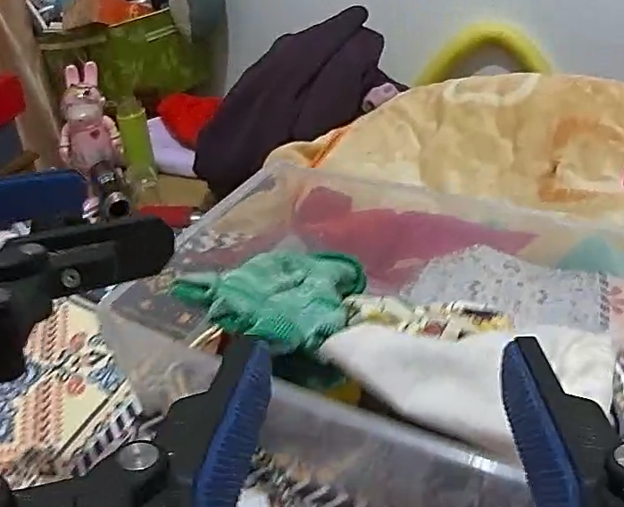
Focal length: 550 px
sensor-to-spot at pixel (423, 401) distance (cm) = 18.4
lens-to-spot at pixel (426, 444) distance (cm) = 17.6
camera-to-spot at pixel (31, 245) distance (cm) = 13.4
